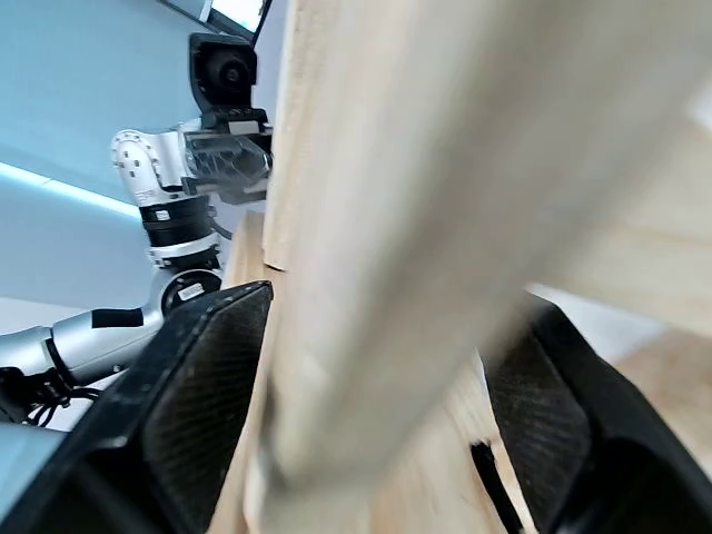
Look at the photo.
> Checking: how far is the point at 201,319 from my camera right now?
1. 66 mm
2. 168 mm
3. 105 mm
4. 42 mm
1
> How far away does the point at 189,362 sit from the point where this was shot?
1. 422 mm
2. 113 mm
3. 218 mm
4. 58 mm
4
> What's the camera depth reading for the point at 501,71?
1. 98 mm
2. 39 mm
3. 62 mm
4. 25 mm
3
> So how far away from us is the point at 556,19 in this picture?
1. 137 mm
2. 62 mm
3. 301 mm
2
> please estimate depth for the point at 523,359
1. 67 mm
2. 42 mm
1
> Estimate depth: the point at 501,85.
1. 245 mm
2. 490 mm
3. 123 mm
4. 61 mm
4
